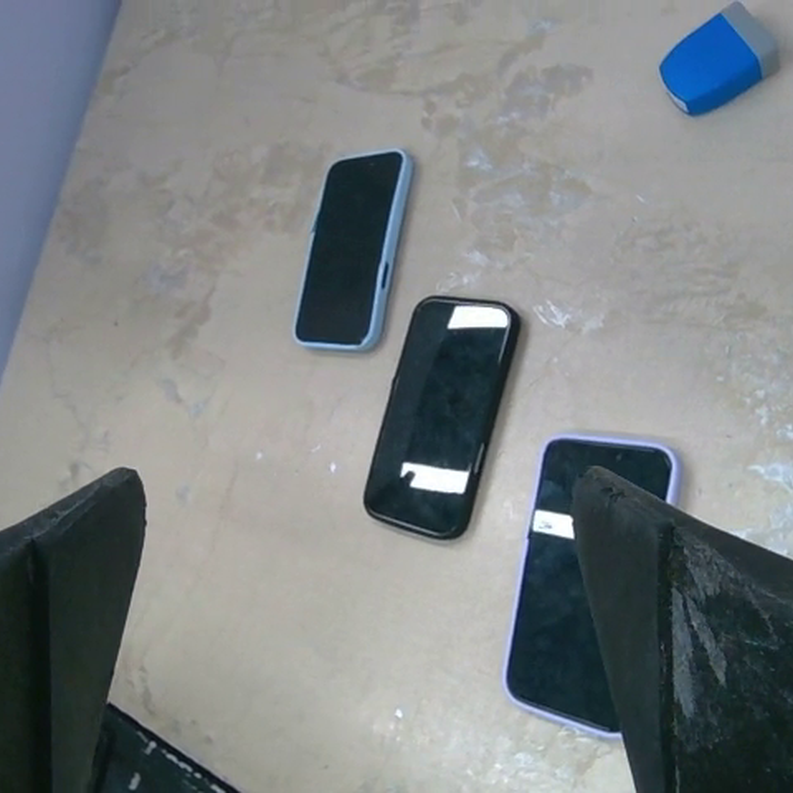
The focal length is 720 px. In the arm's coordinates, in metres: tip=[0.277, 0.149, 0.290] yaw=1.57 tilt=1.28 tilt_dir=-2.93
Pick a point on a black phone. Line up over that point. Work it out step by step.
Black phone: at (555, 669)
Going straight down, the gripper lands at: (676, 577)
Offset right in the picture ≈ -0.063 m
Offset up in the picture ≈ -0.045 m
Picture right, in the arm's axes = (cos(yaw), sin(yaw)) = (cos(1.57), sin(1.57)) = (0.001, 1.000)
Picture up, in the arm's axes = (-sin(yaw), cos(yaw)) = (-1.000, 0.001)
Move = offset right × picture right + offset up × picture up = -0.063 × (0.001, 1.000) + (-0.045) × (-1.000, 0.001) = (0.045, -0.063) m
Target = tip + move = (0.277, 0.149) + (0.045, -0.063) = (0.322, 0.086) m
Length of the move = √(0.045² + (-0.063)²) = 0.077 m
Lined up before the move (within 0.02 m)? 0.077 ≥ 0.02, so no
